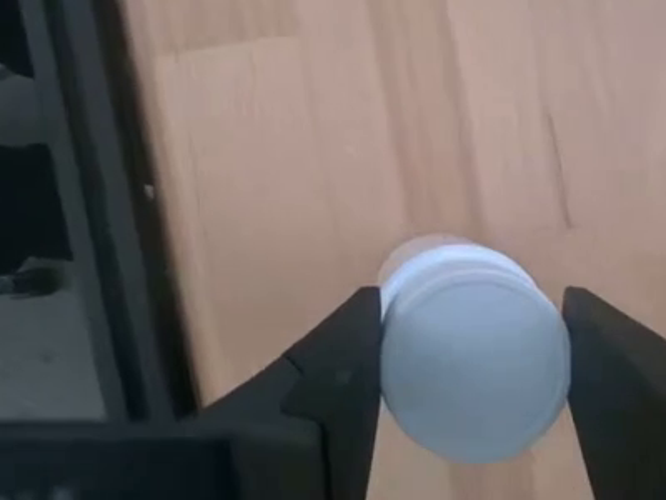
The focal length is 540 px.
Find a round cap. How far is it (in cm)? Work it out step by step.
Location: (473, 365)
Opposite edges: (475, 270), (475, 462)
Size in pixels = 462 − 270 = 192 px
Real size ≈ 3.3 cm
Depth = focal length × real size ÷ size in pixels = 540 × 3.3 ÷ 192 = 9.3 cm
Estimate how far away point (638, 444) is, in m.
0.068
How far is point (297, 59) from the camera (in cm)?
16.5
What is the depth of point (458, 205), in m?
0.168
